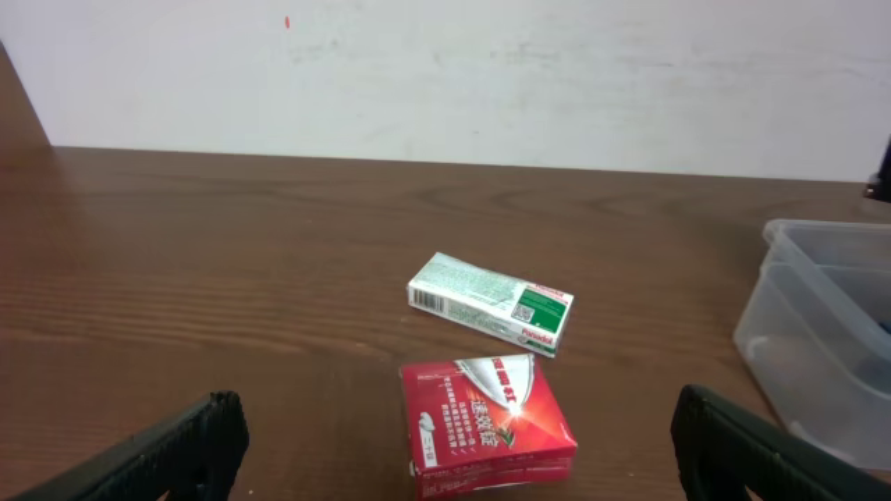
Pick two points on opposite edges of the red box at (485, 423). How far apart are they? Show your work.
Actual size ≈ 8.3 cm
Edge pixels: (409, 433), (561, 415)
Size in the image = √((561 − 409)² + (433 − 415)²) = 153 px
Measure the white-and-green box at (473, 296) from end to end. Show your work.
Actual size ≈ 11.6 cm
Edge pixels: (415, 277), (563, 326)
Size in the image = √((563 − 415)² + (326 − 277)²) = 156 px
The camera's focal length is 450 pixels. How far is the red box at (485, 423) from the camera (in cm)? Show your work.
Distance from the camera = focal length × actual size ÷ size in the image = 450 × 8.3 ÷ 153 = 24.4 cm
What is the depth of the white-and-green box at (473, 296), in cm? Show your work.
Distance from the camera = focal length × actual size ÷ size in the image = 450 × 11.6 ÷ 156 = 33.5 cm
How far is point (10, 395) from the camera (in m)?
0.284
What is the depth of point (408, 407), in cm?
24.6
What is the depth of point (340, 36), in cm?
51.9
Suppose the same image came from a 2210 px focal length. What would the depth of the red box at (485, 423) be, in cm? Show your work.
Distance from the camera = focal length × actual size ÷ size in the image = 2210 × 8.3 ÷ 153 = 119.9 cm
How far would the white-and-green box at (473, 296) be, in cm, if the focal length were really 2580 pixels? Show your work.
Distance from the camera = focal length × actual size ÷ size in the image = 2580 × 11.6 ÷ 156 = 191.8 cm
